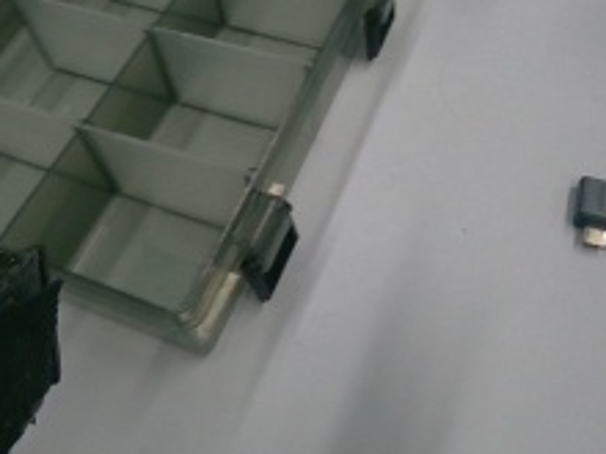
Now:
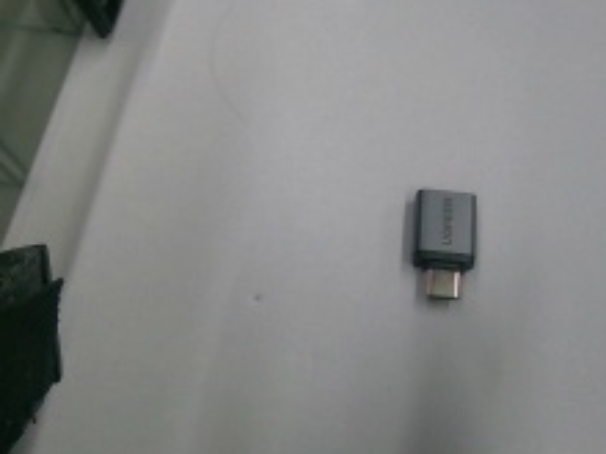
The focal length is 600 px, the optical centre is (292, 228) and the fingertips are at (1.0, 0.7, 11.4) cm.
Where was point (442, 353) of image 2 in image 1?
[588, 281]
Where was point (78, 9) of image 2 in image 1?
[364, 40]
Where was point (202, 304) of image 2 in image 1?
[426, 228]
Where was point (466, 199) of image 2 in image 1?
out of view
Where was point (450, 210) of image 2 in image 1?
[604, 192]
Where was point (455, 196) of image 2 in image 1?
out of view
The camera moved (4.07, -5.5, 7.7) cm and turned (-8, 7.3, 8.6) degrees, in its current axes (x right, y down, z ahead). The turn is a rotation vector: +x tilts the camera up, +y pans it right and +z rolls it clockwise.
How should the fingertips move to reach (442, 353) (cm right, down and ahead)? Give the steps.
In image 1: (588, 281)
Lens distortion: small
Without the rotation = (588, 281) rotated by (8, -7.3, -8.6) degrees = (497, 160)
Shift in y = 160 - 353 = -193 px
Pixels from centre = 160 - 228 = -68 px
Depth = (focal length · move down - pixels from centre · move ahead) / shift = (600 · (-5.5) - (-68) · 7.7) / (-193) = (-3300 - (-523.6)) / (-193) = -2776.4 / (-193) = 14.4 cm
Right of the camera = (x - centre x) · depth / focal length = (442 - 292) · 14.4 / 600 = 3.6 cm
Down from the camera = (y - centre y) · depth / focal length = (353 - 228) · 14.4 / 600 = 3.0 cm
From the fingertips = (right, down, depth) - fingertips = (3.6, 3.0, 14.4) - (1.0, 0.7, 11.4) = (2.6, 2.3, 3.0) cm
Between the fingers? no
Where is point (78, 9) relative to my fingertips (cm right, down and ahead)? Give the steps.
In image 1: (364, 40)
Lens distortion: small
Without the rotation = (364, 40) rotated by (8, -7.3, -8.6) degrees = (252, -59)
Shift in x = 252 - 78 = 174 px
Pixels from centre = 252 - 292 = -40 px
Depth = (focal length · move right - pixels from centre · move ahead) / shift = (600 · 4.07 - (-40) · 7.7) / 174 = (2442 - (-308)) / 174 = 2750 / 174 = 15.8 cm
Right of the camera = (x - centre x) · depth / focal length = (78 - 292) · 15.8 / 600 = -5.6 cm
Down from the camera = (y - centre y) · depth / focal length = (9 - 228) · 15.8 / 600 = -5.8 cm
From the fingertips = (right, down, depth) - fingertips = (-5.6, -5.8, 15.8) - (1.0, 0.7, 11.4) = (-6.6, -6.5, 4.4) cm
Between the fingers? no
